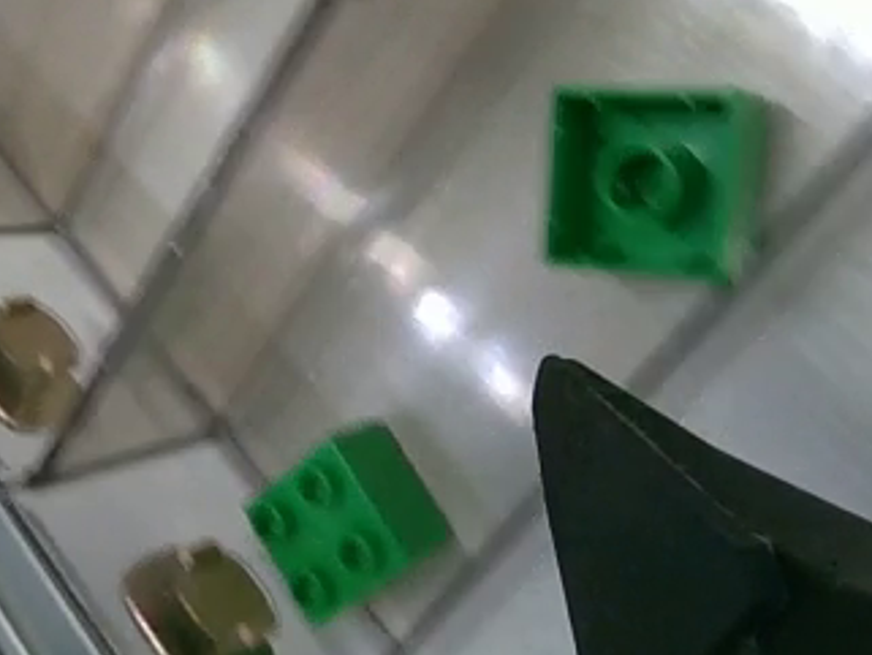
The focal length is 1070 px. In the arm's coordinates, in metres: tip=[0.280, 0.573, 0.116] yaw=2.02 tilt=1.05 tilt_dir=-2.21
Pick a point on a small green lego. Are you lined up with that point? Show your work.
Small green lego: pixel (346, 523)
Going straight down, the gripper lands at: (537, 342)
Gap right in the image ≈ -0.033 m
Gap up in the image ≈ -0.038 m
Image right, in the arm's axes = (cos(yaw), sin(yaw)) = (cos(2.02), sin(2.02)) = (-0.434, 0.901)
Image up, in the arm's axes = (-sin(yaw), cos(yaw)) = (-0.901, -0.434)
Move = gap right × image right + gap up × image up = -0.033 × (-0.434, 0.901) + (-0.038) × (-0.901, -0.434) = (0.049, -0.013) m
Target = tip + move = (0.280, 0.573) + (0.049, -0.013) = (0.329, 0.560) m
Length of the move = √(0.049² + (-0.013)²) = 0.051 m
Lined up (within 0.02 m)? 0.051 ≥ 0.02, so no
